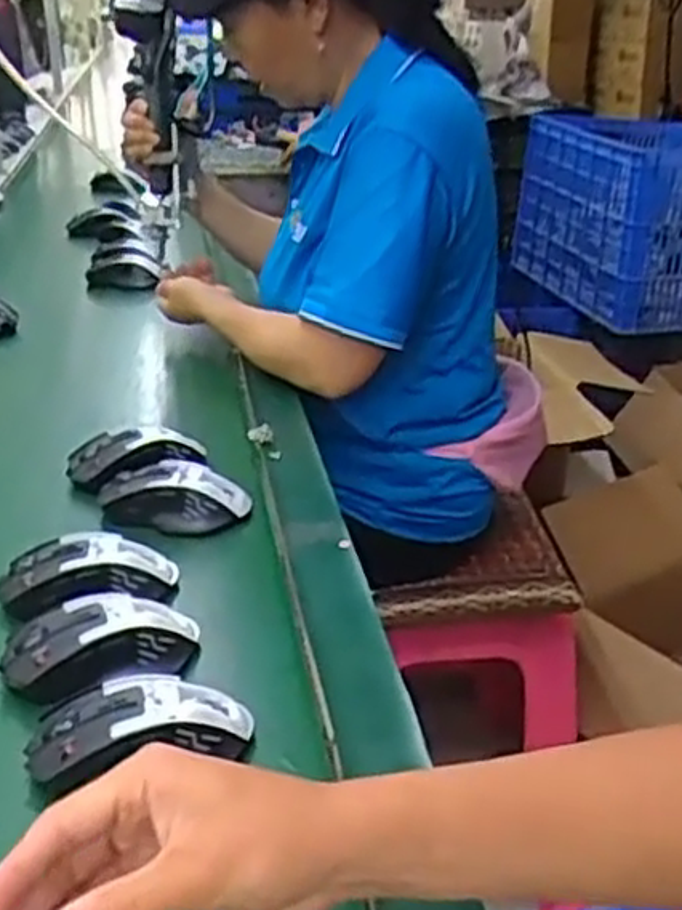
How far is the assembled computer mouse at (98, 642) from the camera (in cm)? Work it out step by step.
Opposite edges: (0, 670), (196, 623)
True size ~ 12.4 cm
Size in pixels = sqrt((196 - 0)**2 + (670 - 623)**2) = 202 px
Focal length ~ 1020 px
Distance from the camera = focal length * true size / size in pixels = 1020 * 12.4 / 202 = 62.6 cm
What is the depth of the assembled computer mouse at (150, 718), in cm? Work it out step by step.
Opposite edges: (24, 755), (247, 708)
True size ~ 12.3 cm
Size in pixels = sqrt((247 - 24)**2 + (755 - 708)**2) = 228 px
Distance from the camera = focal length * true size / size in pixels = 1020 * 12.3 / 228 = 55.0 cm
